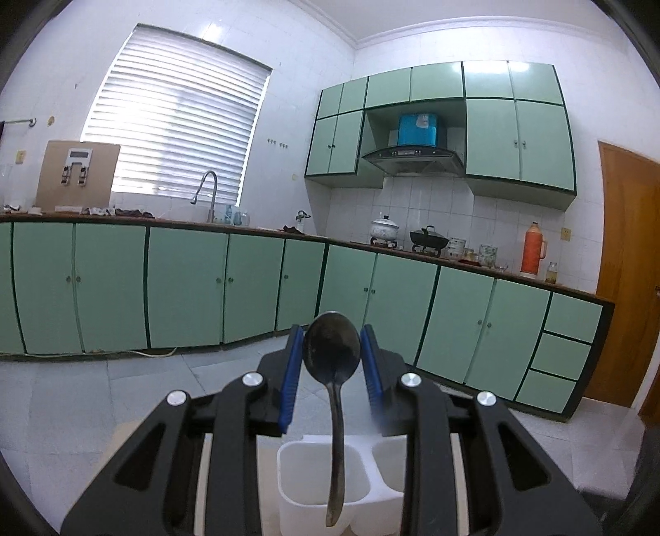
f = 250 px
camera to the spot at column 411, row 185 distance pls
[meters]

About 2.122 m.

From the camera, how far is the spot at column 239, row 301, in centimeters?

About 151.0 cm from the camera.

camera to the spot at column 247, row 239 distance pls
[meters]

Its depth is about 1.472 m.

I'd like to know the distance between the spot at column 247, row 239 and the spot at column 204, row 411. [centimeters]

Looks like 150.2 cm.

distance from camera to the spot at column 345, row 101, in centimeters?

The spot at column 345, row 101 sits about 203.5 cm away.

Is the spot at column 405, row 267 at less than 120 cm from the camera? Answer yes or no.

no

